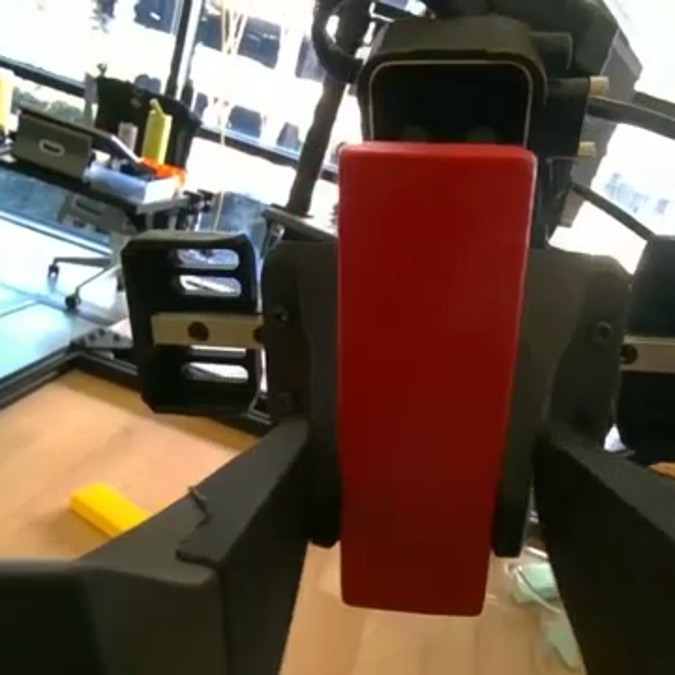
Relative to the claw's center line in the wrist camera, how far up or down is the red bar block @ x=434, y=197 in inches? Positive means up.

1.8

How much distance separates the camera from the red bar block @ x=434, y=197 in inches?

3.2

